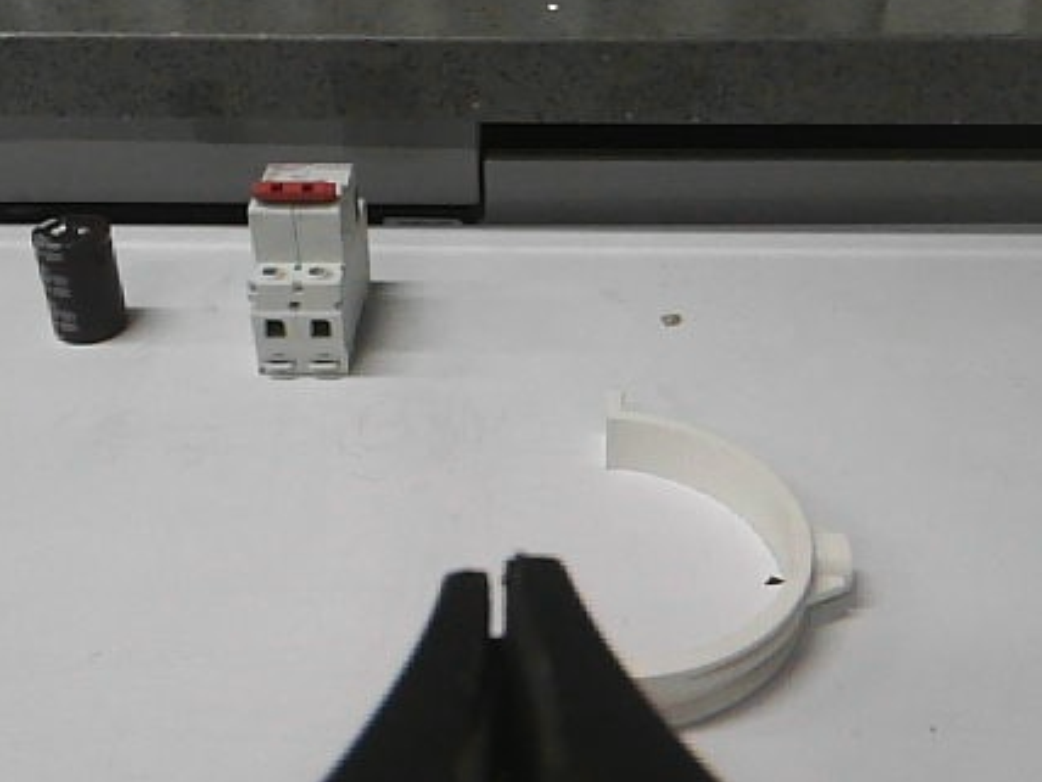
### Would a coin placed midway between the black cylinder seen at (76,261) and the white breaker be on the right of the white breaker in the photo?
No.

### If I poke the left side of the black cylinder seen at (76,261), as seen in the image, does it move closer to the white breaker?
Yes.

